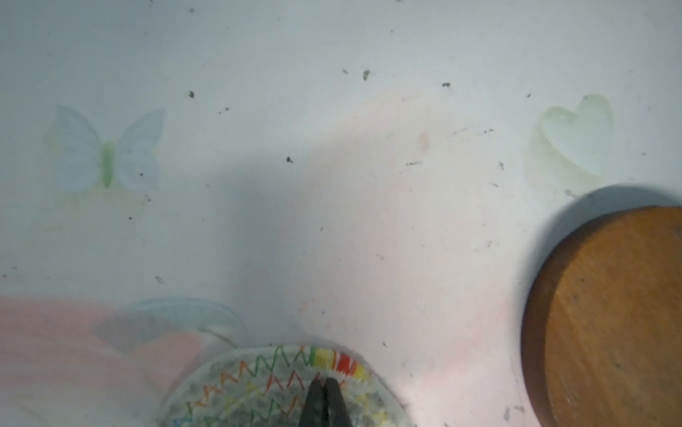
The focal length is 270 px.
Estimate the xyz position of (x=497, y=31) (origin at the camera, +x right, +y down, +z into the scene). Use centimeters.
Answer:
(6.5, -7.0, 12.2)

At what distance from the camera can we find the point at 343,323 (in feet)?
0.33

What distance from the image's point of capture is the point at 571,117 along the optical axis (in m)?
0.12

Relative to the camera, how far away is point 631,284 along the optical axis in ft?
0.35

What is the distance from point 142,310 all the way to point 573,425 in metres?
0.16

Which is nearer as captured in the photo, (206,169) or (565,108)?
(206,169)

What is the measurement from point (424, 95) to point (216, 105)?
82mm

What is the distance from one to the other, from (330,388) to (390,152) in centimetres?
8.3

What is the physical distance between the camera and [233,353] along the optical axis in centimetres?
9.1

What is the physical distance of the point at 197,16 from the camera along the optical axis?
0.10 meters

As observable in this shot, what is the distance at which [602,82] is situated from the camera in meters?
0.13

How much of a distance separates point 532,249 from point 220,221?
0.409 ft

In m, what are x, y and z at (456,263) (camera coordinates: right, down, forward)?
(0.046, 0.019, 0.108)

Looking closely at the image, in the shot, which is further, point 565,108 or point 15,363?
point 565,108

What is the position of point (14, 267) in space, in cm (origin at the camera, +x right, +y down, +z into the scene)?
(-11.4, 1.7, 8.4)

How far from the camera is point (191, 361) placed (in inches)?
3.51

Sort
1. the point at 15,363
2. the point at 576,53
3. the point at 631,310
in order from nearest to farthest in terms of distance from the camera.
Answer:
the point at 15,363 < the point at 631,310 < the point at 576,53

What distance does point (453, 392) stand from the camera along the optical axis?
10.2 cm

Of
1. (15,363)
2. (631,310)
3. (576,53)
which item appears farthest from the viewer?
(576,53)

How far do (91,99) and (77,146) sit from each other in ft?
0.06

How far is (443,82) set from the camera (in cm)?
11.6

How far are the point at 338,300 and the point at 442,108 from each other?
0.08m

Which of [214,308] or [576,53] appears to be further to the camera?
[576,53]
